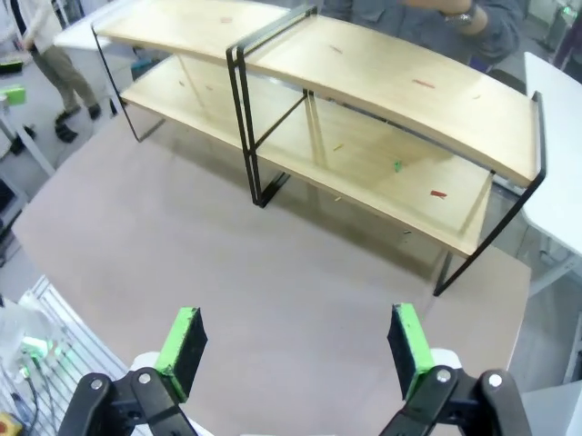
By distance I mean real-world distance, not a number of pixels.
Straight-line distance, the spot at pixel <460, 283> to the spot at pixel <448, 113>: 0.375 m.
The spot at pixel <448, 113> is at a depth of 0.346 m.
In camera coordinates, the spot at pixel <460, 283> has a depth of 0.585 m.
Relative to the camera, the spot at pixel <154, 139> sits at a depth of 0.816 m.
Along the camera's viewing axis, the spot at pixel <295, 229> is 0.663 m out.
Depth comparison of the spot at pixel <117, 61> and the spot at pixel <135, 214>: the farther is the spot at pixel <117, 61>.
